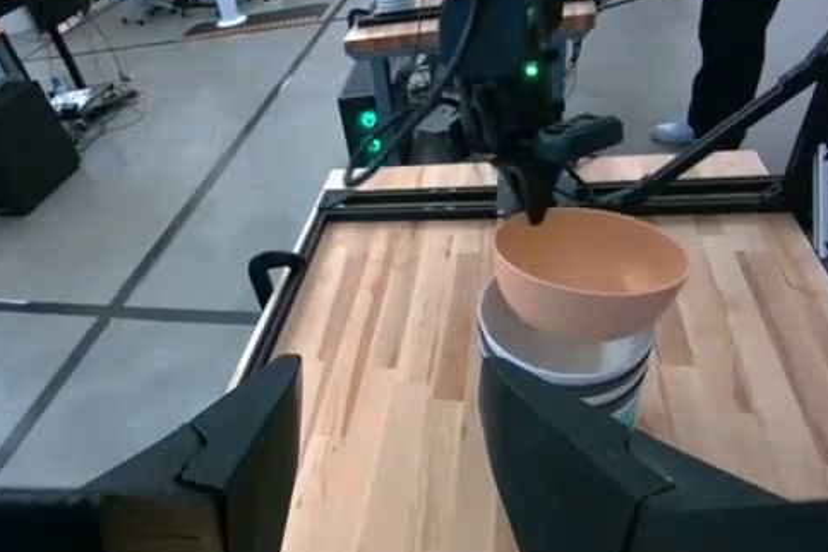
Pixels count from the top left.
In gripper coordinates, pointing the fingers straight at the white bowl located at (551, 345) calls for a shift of 16cm to the right and 15cm down.
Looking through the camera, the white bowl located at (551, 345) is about 46cm away.
